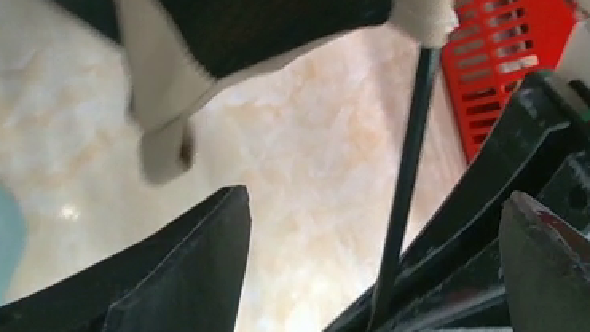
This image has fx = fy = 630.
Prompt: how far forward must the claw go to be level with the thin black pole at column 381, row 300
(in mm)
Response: 12 millimeters from the fingertips.

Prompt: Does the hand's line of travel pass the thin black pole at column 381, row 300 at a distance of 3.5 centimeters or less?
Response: no

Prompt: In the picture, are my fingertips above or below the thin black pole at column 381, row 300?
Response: In the picture, the fingertips are above the thin black pole at column 381, row 300.

